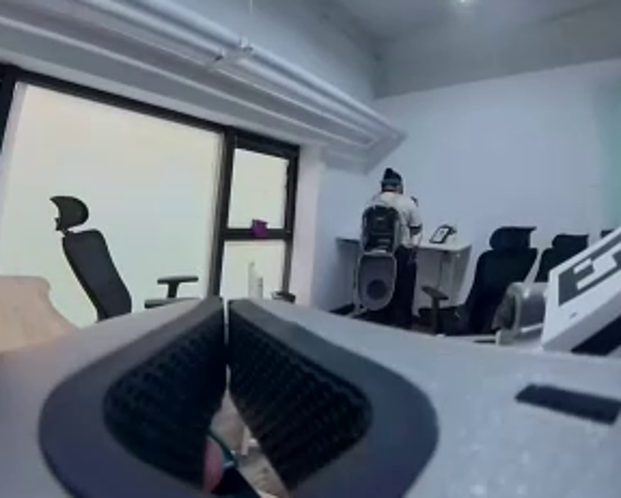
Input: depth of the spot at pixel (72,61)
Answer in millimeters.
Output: Around 1237 millimeters.
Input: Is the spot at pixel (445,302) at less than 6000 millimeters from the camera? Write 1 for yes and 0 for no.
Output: 1
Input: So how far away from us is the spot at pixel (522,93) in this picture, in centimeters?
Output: Around 299 centimeters.
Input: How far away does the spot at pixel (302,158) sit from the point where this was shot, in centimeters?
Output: Around 339 centimeters.
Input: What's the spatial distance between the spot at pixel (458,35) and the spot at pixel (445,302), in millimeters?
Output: Around 2936 millimeters.
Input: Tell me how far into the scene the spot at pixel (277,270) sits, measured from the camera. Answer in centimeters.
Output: Around 342 centimeters.
